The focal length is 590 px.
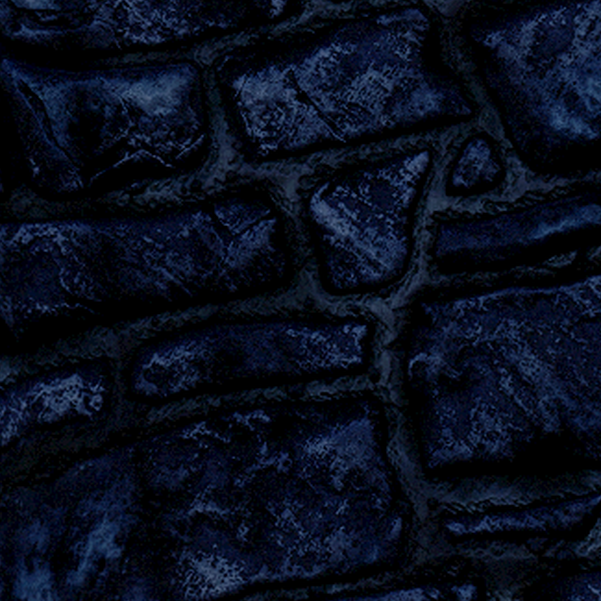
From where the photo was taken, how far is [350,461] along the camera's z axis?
185cm

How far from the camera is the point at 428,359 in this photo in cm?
179

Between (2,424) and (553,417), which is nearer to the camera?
(2,424)

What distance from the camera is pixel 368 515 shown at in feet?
6.08

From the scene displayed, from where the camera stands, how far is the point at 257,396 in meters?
1.88

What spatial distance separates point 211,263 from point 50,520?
2.63ft

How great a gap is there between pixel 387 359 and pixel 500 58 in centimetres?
97

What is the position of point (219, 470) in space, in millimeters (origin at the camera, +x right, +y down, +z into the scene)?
(-243, 502, 1881)

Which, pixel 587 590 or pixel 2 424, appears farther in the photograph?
pixel 587 590

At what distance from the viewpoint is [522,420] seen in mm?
1758

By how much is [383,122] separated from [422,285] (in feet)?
1.67

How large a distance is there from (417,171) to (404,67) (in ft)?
1.05

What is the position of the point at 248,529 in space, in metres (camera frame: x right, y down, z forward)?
(-0.15, 0.68, 1.90)

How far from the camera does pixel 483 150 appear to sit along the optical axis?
67.3 inches

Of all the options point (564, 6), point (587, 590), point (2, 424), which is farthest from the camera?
point (587, 590)

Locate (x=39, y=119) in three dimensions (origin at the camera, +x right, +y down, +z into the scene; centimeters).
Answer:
(-74, -52, 165)

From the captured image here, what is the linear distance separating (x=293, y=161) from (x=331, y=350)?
59cm

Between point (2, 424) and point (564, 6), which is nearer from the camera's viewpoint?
point (2, 424)

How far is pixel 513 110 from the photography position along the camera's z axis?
169 centimetres

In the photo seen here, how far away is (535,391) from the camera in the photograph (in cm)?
175

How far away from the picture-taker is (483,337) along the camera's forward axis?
176cm

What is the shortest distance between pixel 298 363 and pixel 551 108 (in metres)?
1.08

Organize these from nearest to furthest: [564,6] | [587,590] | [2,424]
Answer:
[2,424]
[564,6]
[587,590]
